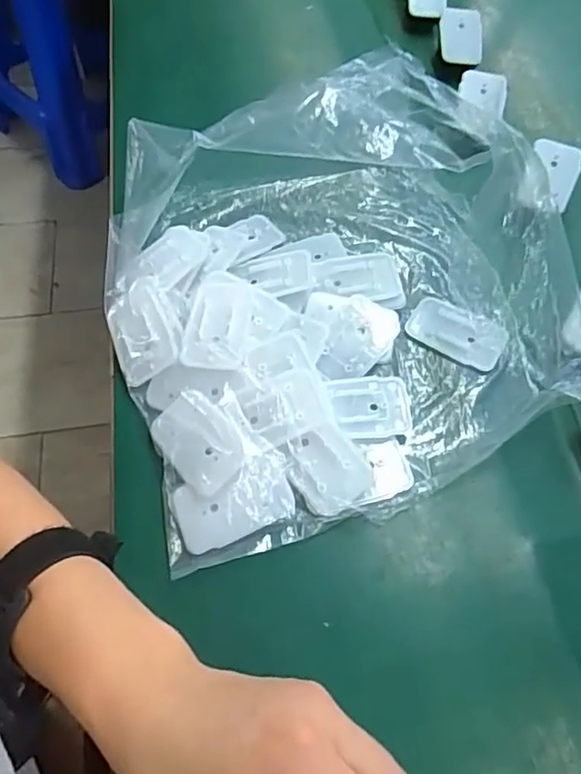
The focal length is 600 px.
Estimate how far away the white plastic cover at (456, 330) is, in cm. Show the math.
Endpoints: (411, 311), (502, 354)
Real size: about 7.4 cm
Size in pixels = sqrt((502 - 411)^2 + (354 - 311)^2) = 101 px
Distance = focal length * real size / size in pixels = 600 * 7.4 / 101 = 44.0 cm
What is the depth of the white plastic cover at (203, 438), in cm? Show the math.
Endpoints: (165, 409), (234, 477)
Real size: about 6.1 cm
Size in pixels = sqrt((234 - 165)^2 + (477 - 409)^2) = 97 px
Distance = focal length * real size / size in pixels = 600 * 6.1 / 97 = 37.7 cm
